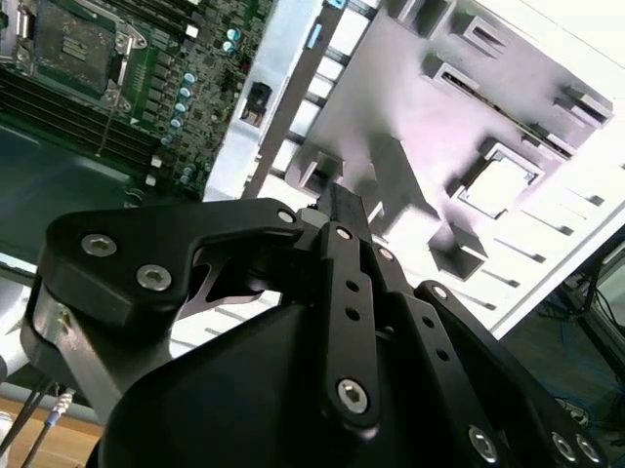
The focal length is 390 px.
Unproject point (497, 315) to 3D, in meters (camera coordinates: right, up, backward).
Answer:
(0.225, -0.101, -0.464)

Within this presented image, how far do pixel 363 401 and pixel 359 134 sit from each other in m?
0.310

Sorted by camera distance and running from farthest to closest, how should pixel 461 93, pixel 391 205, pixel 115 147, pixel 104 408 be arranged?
pixel 115 147 → pixel 461 93 → pixel 391 205 → pixel 104 408

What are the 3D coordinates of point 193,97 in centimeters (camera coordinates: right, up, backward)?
(-9.8, 11.3, -32.3)

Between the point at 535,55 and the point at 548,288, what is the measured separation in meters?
0.260

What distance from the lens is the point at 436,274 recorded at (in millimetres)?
436

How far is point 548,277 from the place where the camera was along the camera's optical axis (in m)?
0.432

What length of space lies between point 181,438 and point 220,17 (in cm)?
31.0

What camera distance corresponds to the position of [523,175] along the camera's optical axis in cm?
34.8

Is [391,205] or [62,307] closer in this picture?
[62,307]

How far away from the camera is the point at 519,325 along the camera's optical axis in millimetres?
1564

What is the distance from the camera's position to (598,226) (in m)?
0.395

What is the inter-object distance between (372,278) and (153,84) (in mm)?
281

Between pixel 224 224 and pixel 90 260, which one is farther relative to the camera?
pixel 224 224

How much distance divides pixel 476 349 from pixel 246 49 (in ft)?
0.924

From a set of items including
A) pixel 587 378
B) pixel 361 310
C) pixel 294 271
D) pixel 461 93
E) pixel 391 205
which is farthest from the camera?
pixel 587 378

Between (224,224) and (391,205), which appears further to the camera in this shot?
(391,205)

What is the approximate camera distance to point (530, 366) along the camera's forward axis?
5.553ft

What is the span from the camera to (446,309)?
11.1 cm

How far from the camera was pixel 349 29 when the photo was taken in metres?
0.309

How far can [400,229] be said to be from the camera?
0.237m

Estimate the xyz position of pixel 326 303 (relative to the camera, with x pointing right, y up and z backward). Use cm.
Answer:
(0.3, -1.5, -8.3)

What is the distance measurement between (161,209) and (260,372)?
0.047 meters
